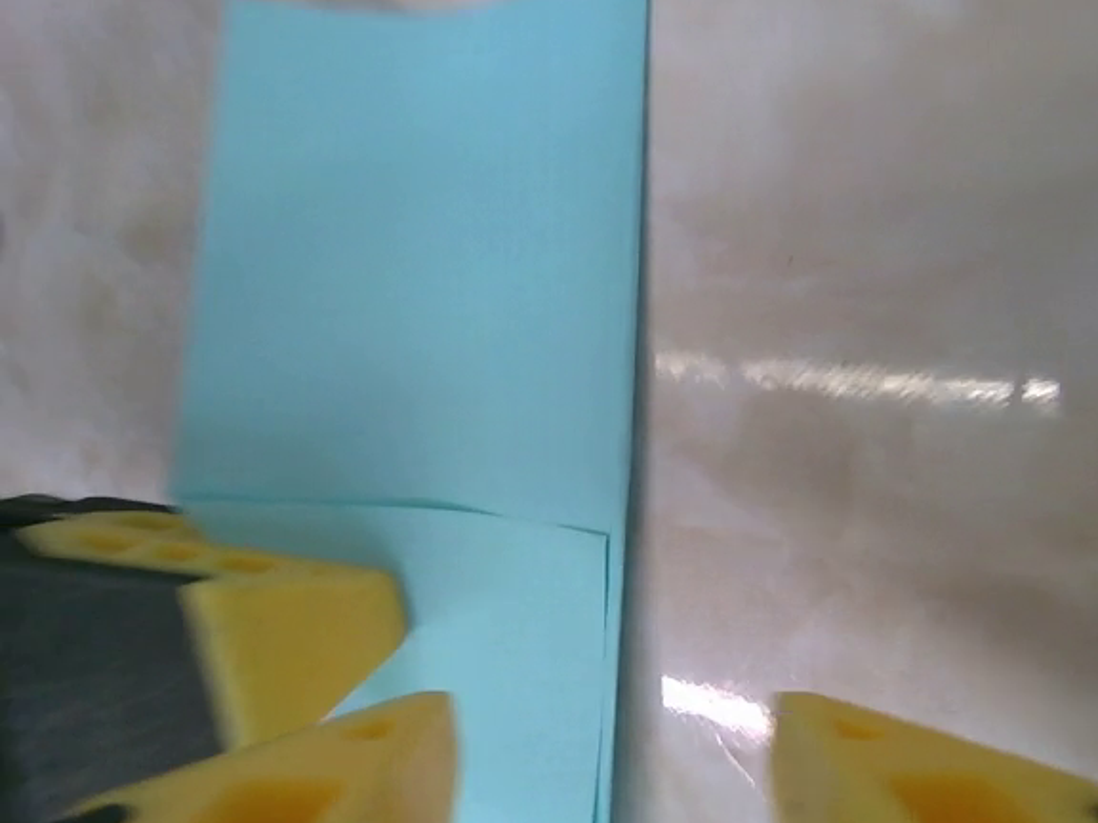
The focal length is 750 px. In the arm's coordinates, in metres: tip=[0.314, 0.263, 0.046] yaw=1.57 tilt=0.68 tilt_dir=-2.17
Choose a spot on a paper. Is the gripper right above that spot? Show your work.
Paper: pixel (412, 340)
Where the gripper would land: (750, 633)
Error right in the image ≈ -0.077 m
Error up in the image ≈ 0.052 m
Image right, in the arm's axes = (cos(yaw), sin(yaw)) = (cos(1.57), sin(1.57)) = (0.001, 1.000)
Image up, in the arm's axes = (-sin(yaw), cos(yaw)) = (-1.000, 0.001)
Move = error right · image right + error up · image up = -0.077 · (0.001, 1.000) + 0.052 · (-1.000, 0.001) = (-0.052, -0.077) m
Goal = tip + move = (0.314, 0.263) + (-0.052, -0.077) = (0.262, 0.186) m
Length of the move = √((-0.052)² + (-0.077)²) = 0.093 m
Lined up (within 0.02 m)? 0.093 ≥ 0.02, so no
